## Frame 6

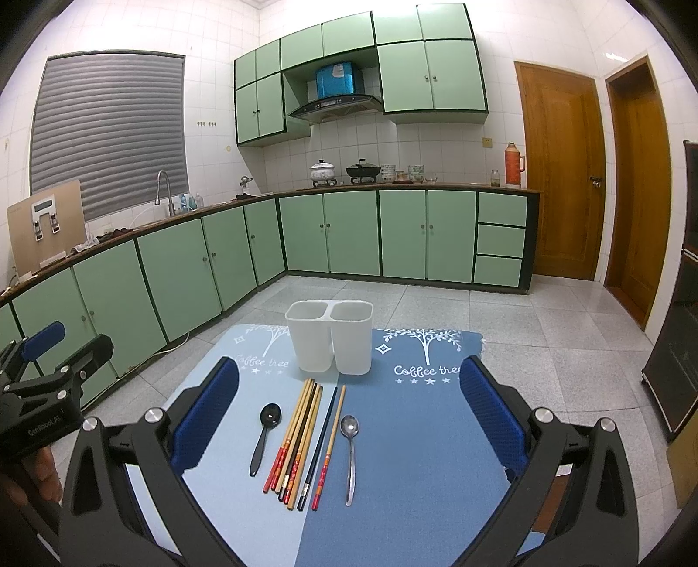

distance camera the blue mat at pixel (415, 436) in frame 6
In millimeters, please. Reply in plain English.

The depth is 340 mm.

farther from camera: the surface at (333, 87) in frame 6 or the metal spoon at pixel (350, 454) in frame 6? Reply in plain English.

The surface at (333, 87) in frame 6 is farther.

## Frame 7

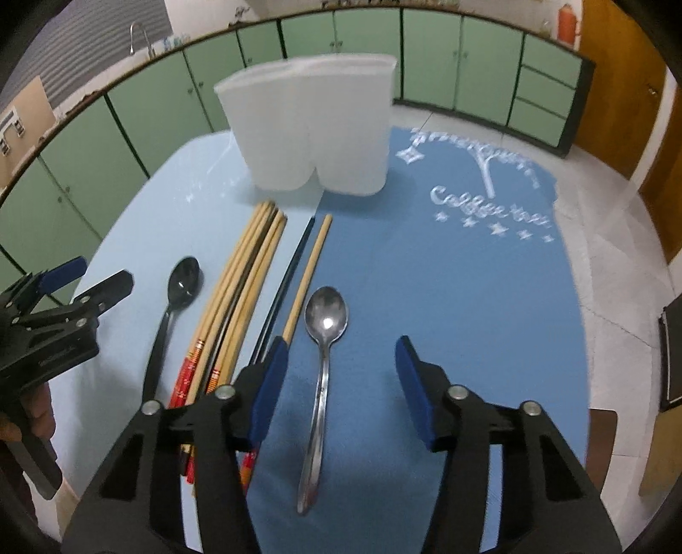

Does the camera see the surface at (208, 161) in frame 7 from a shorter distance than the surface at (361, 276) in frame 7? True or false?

false

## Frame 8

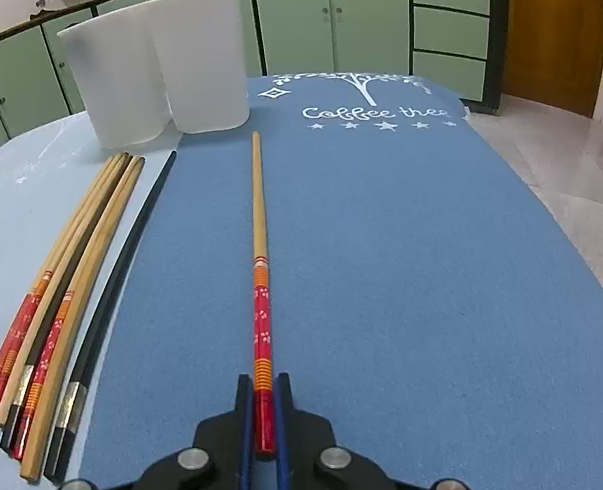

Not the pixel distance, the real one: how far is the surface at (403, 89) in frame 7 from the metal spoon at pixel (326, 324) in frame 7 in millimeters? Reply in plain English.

1830 mm or so.

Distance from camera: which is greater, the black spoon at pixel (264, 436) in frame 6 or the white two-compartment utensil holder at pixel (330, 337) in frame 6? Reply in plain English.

The white two-compartment utensil holder, it's more distant.

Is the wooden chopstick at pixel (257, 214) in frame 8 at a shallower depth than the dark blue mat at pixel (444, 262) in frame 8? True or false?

false

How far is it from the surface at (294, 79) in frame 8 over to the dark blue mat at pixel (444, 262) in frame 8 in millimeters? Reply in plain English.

309 mm

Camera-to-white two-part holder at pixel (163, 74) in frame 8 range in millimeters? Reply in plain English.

About 269 mm.

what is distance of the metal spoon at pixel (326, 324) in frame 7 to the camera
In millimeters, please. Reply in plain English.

Somewhere near 166 mm.

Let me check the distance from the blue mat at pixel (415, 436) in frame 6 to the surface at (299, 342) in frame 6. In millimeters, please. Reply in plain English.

They're about 257 mm apart.

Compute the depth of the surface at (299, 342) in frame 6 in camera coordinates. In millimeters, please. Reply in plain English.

That's 469 mm.

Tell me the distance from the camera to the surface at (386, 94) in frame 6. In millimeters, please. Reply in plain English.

Close to 1631 mm.

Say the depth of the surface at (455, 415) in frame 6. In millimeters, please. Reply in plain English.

Depth: 365 mm.

